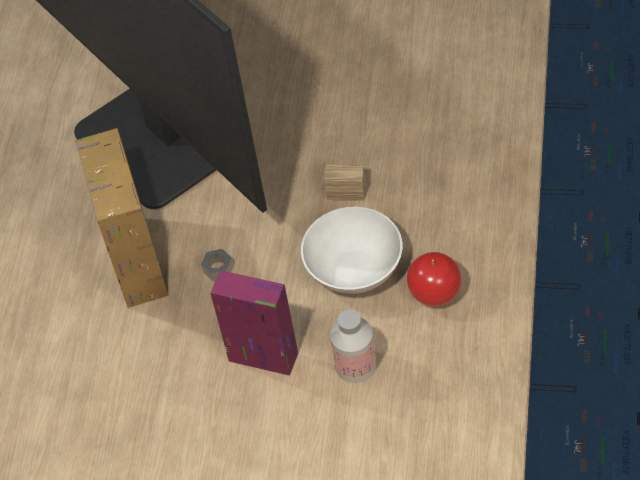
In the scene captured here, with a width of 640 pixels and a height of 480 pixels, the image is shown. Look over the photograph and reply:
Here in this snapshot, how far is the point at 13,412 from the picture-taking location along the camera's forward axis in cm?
214.0

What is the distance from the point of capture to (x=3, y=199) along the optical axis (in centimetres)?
236.1

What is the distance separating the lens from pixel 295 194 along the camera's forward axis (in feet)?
7.591

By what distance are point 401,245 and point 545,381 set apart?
0.950m

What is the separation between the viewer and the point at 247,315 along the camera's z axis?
6.683ft

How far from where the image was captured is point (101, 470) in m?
2.075

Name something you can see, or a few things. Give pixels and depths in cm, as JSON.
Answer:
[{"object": "bottle", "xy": [353, 347], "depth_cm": 205.1}, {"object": "block", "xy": [345, 182], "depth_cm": 226.4}]

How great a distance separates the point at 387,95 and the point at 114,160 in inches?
19.34

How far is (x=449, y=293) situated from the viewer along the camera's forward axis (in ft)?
7.004

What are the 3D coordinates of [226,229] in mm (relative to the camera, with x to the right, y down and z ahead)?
(-135, -15, 2288)

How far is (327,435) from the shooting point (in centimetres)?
207.3

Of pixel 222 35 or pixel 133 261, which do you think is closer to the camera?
pixel 222 35

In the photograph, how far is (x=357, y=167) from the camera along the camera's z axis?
2.275 m

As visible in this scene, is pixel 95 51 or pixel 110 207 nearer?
pixel 110 207

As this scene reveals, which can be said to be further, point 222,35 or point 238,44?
point 238,44

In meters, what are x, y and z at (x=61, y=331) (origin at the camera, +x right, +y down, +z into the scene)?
(-0.360, 0.128, 2.211)

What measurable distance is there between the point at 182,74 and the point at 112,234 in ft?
0.756

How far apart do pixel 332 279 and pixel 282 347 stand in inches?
6.87
